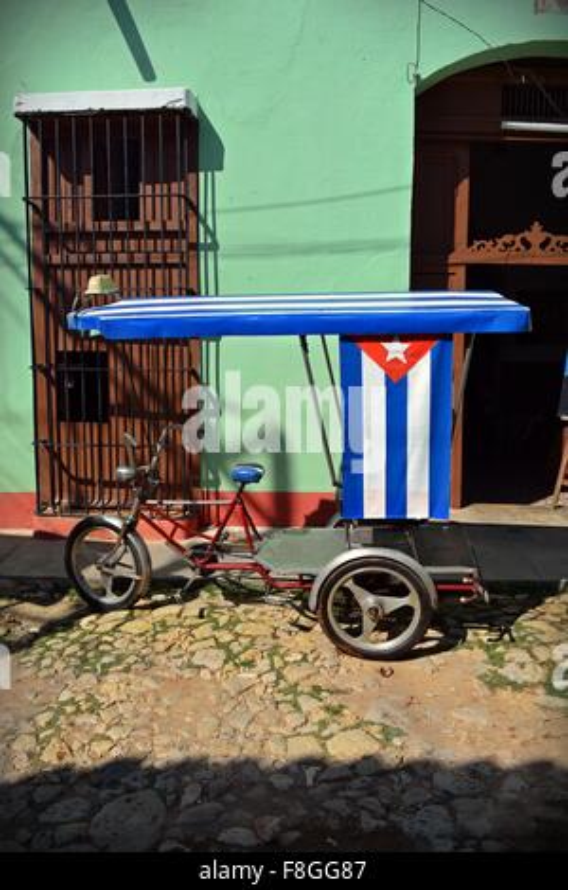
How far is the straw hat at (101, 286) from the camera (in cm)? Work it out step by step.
Opposite edges: (84, 291), (119, 290)
True size ~ 29.5 cm
Size in the image = sqrt((119 - 84)**2 + (291 - 290)**2) = 35 px
Focal length ~ 780 px
Distance = focal length * true size / size in the image = 780 * 29.5 / 35 = 657.4 cm
